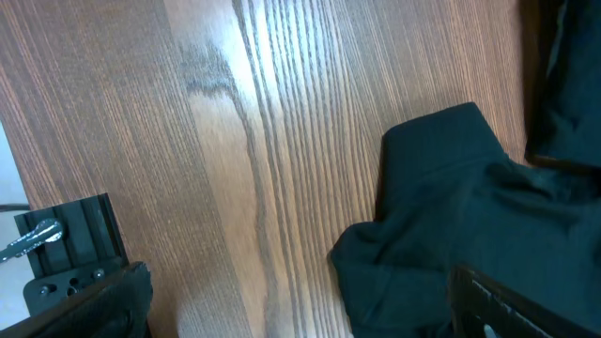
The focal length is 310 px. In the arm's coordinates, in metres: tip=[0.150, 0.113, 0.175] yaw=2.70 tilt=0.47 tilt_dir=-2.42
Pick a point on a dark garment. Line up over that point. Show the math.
Dark garment: at (489, 214)
Going straight down, the gripper lands at: (257, 200)
Gap right in the picture ~ 0.251 m
Gap up in the picture ~ -0.018 m
Picture right, in the arm's axes = (cos(yaw), sin(yaw)) = (cos(2.70), sin(2.70)) = (-0.904, 0.427)
Picture up, in the arm's axes = (-sin(yaw), cos(yaw)) = (-0.427, -0.904)
Move = gap right * picture right + gap up * picture up = 0.251 * (-0.904, 0.427) + (-0.018) * (-0.427, -0.904) = (-0.219, 0.123) m
Target = tip + move = (0.150, 0.113) + (-0.219, 0.123) = (-0.069, 0.236) m
Distance to move = sqrt((-0.219)**2 + 0.123**2) = 0.251 m
Lined up before the move (within 0.02 m)? 0.251 >= 0.02, so no
